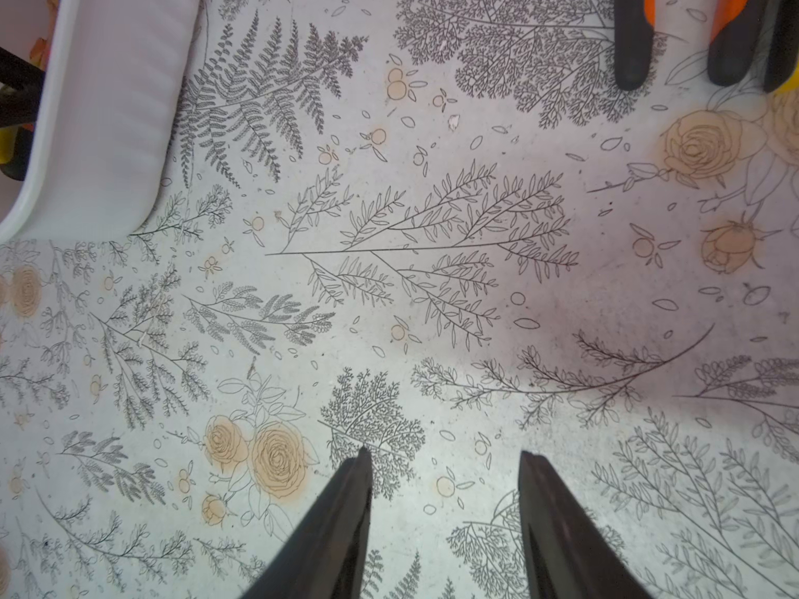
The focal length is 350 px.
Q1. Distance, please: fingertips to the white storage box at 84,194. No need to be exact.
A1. Around 227 millimeters to the white storage box at 84,194.

